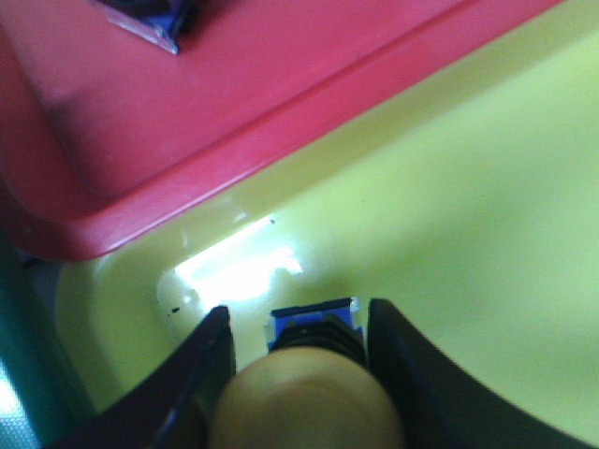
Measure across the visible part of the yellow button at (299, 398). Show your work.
Real span ≈ 3.1 cm
Edge pixels: (220, 398), (388, 398)
Apparent span = 388 − 220 = 168 px
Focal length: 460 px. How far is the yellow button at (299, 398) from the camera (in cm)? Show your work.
Depth = focal length × real span ÷ apparent span = 460 × 3.1 ÷ 168 = 8.5 cm
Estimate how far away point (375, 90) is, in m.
0.152
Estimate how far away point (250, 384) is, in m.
0.084
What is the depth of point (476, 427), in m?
0.064
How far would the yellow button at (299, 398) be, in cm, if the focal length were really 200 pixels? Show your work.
Depth = focal length × real span ÷ apparent span = 200 × 3.1 ÷ 168 = 3.7 cm
